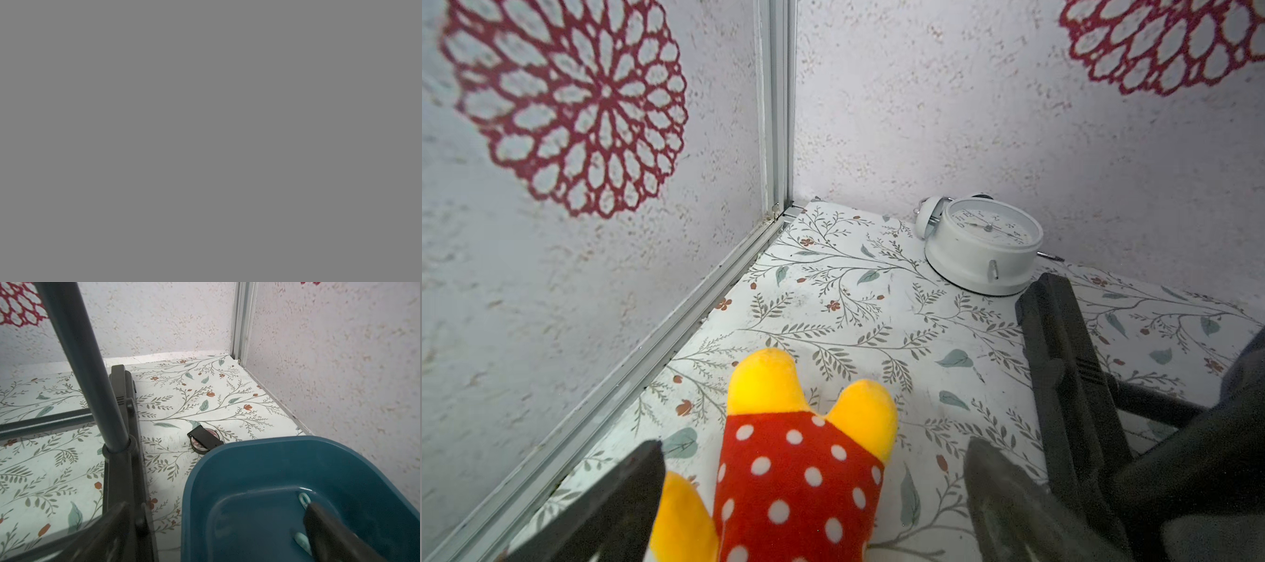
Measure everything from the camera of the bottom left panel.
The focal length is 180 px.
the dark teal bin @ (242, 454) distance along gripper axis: 7.4cm.
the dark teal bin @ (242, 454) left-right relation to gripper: Right.
